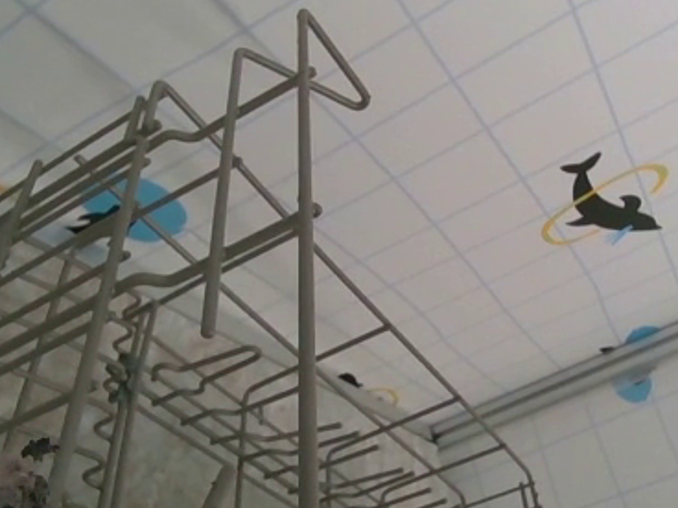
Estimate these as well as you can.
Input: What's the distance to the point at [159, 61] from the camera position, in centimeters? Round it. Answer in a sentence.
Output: Relative to the camera, the point at [159, 61] sits at a depth of 45 centimeters.
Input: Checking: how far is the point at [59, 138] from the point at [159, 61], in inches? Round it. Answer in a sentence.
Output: Taking depth into account, the point at [59, 138] and the point at [159, 61] are 4 inches apart.
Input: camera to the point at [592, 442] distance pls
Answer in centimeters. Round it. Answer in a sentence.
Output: The depth of the point at [592, 442] is 93 centimeters.
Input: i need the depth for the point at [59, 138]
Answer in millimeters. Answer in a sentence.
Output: Seen from the camera, the point at [59, 138] lies at a depth of 483 millimeters.
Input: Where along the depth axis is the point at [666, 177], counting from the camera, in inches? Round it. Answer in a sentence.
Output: Relative to the camera, the point at [666, 177] sits at a depth of 26 inches.
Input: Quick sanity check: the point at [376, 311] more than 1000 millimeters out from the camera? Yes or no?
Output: no
